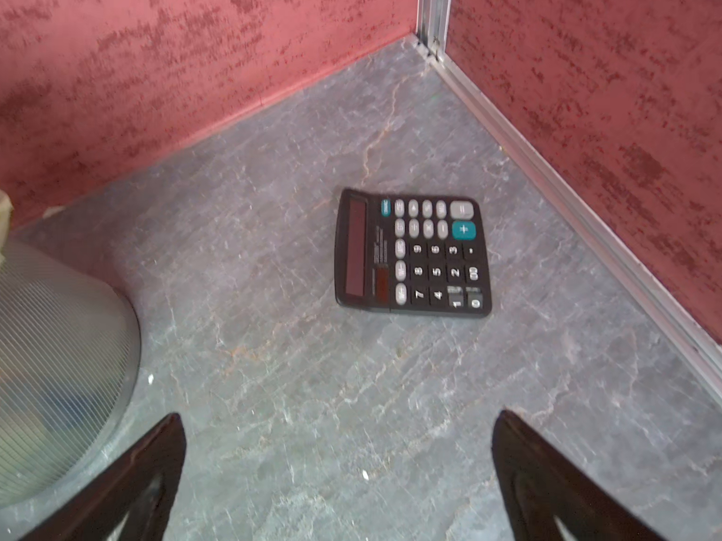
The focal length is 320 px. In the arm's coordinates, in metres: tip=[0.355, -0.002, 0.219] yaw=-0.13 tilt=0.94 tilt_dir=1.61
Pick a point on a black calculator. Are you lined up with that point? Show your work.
Black calculator: pixel (410, 252)
Where the gripper would land, going straight down: (384, 422)
Offset right in the picture: about 0.037 m
Offset up in the picture: about 0.138 m
Picture right, in the arm's axes = (cos(yaw), sin(yaw)) = (cos(-0.13), sin(-0.13)) = (0.992, -0.130)
Picture up, in the arm's axes = (-sin(yaw), cos(yaw)) = (0.130, 0.992)
Move = offset right * picture right + offset up * picture up = 0.037 * (0.992, -0.130) + 0.138 * (0.130, 0.992) = (0.055, 0.132) m
Target = tip + move = (0.355, -0.002) + (0.055, 0.132) = (0.410, 0.130) m
Length of the move = sqrt(0.055^2 + 0.132^2) = 0.143 m
Lined up (within 0.02 m)? 0.143 >= 0.02, so no
